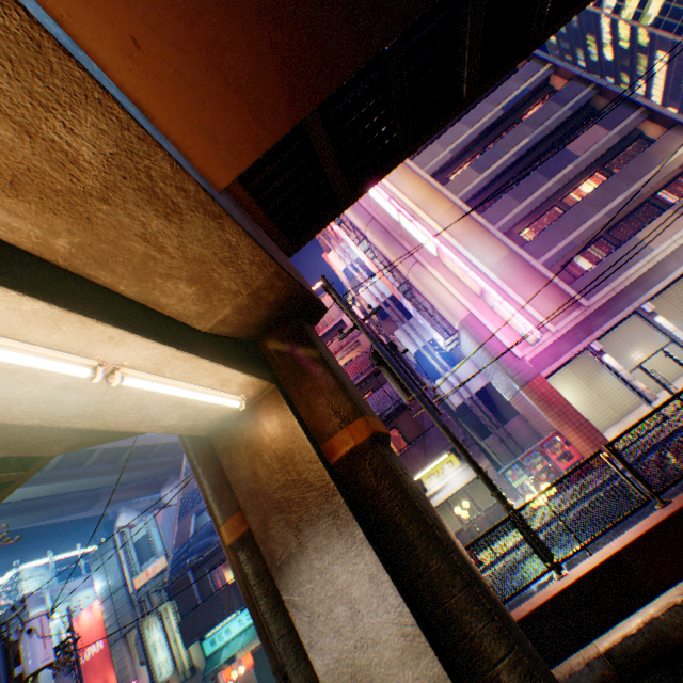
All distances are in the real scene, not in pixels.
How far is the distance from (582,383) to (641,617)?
20.1 m

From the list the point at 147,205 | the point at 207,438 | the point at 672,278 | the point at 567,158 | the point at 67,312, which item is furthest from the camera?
the point at 567,158

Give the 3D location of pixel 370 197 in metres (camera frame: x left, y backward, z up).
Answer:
(-1.97, -22.97, 9.65)

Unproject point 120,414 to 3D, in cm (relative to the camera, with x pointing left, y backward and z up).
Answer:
(273, -421, -90)

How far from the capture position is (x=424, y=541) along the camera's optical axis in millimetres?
4867

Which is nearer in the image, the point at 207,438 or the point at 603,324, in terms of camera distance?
the point at 207,438

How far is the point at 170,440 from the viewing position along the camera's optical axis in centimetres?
4284

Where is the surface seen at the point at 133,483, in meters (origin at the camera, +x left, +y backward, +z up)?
(27.33, -44.97, -18.76)

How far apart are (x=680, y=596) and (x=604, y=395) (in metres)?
20.0

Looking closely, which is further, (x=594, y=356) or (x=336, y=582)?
(x=594, y=356)

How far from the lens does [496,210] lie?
19594 mm

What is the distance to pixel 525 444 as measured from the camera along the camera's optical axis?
20.3 metres

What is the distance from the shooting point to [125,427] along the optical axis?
176 inches

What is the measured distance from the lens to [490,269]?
18906 millimetres

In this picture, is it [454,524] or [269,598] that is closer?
[269,598]

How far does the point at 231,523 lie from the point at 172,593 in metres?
18.1

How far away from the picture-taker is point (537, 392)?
16.5 m

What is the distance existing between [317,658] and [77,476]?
1649 inches

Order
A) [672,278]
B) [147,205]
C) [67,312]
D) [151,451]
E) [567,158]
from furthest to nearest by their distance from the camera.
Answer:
[151,451], [567,158], [672,278], [147,205], [67,312]

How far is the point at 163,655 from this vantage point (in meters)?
19.8

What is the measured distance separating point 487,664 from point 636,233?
73.4ft

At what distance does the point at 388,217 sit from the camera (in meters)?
22.1

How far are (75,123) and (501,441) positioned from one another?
2247 cm
